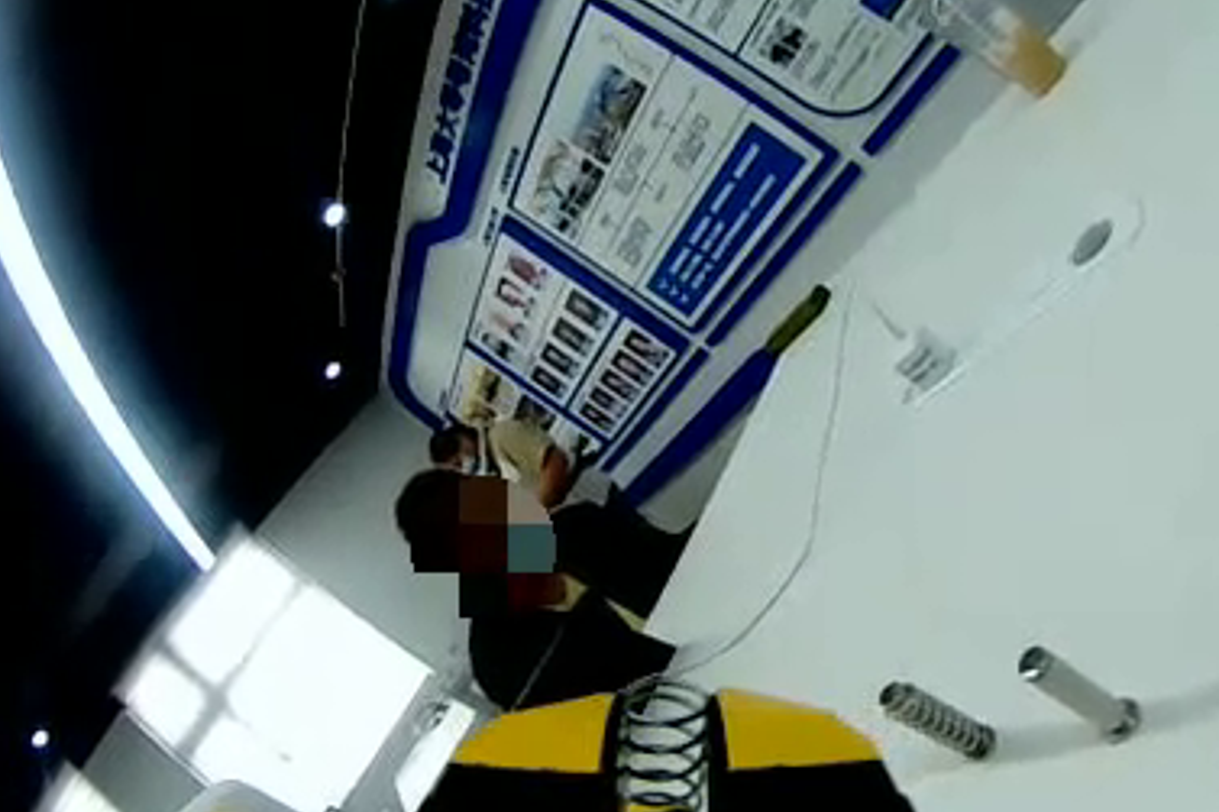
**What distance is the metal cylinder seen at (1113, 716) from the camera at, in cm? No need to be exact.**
17

